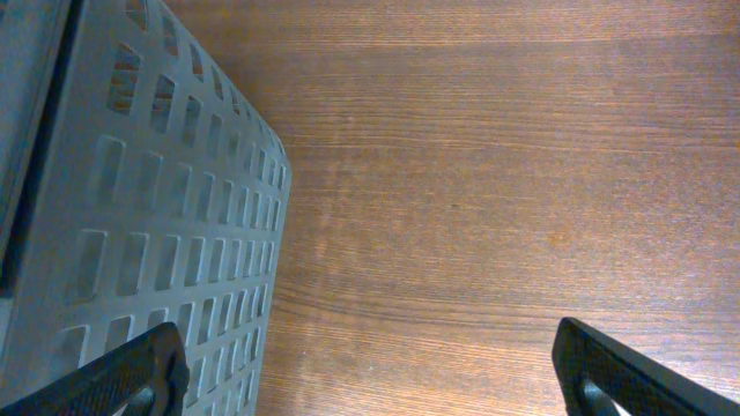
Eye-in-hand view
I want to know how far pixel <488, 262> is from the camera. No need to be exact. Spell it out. thirty-four centimetres
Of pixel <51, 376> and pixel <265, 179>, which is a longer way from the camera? pixel <265, 179>
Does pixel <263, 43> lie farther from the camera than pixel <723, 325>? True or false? true
